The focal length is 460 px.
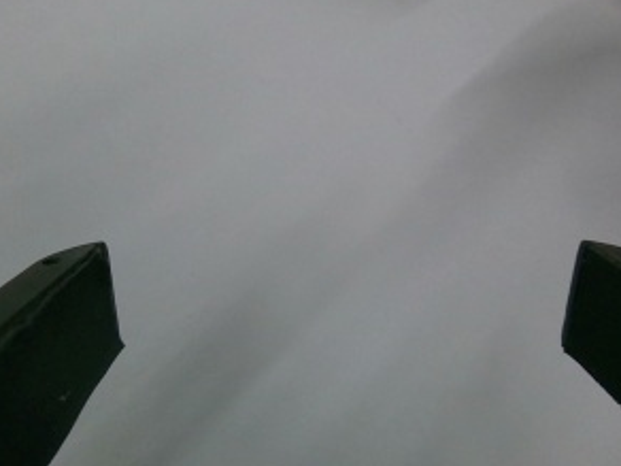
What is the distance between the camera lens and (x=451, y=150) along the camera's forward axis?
20.4cm

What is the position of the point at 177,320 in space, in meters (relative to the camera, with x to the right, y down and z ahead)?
(-0.044, 0.029, 0.151)

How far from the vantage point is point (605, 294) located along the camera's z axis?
0.085 metres

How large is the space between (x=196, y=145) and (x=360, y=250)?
2.94 inches

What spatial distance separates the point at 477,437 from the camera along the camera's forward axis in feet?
0.516

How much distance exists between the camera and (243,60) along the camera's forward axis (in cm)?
19.9

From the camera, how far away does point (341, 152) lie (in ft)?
0.626

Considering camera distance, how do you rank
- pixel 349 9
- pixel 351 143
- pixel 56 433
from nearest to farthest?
pixel 56 433, pixel 351 143, pixel 349 9

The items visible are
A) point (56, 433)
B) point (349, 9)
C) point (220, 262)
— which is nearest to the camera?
point (56, 433)

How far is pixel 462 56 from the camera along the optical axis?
22.9cm

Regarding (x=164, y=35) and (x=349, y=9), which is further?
(x=349, y=9)

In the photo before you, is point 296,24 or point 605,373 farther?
point 296,24

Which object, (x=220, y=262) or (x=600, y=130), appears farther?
(x=600, y=130)

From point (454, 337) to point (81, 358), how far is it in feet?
0.428

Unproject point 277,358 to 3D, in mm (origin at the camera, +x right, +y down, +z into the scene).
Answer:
(-11, 42, 153)

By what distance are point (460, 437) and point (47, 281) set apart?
138 millimetres

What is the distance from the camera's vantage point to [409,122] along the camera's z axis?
20.5 centimetres

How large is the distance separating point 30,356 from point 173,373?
0.275ft

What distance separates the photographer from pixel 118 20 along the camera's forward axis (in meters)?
0.193

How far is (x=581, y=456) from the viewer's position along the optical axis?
163mm

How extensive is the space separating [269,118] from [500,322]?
0.121 meters

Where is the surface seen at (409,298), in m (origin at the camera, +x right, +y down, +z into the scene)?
(0.036, 0.024, 0.172)

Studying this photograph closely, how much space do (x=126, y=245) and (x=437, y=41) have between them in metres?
0.176
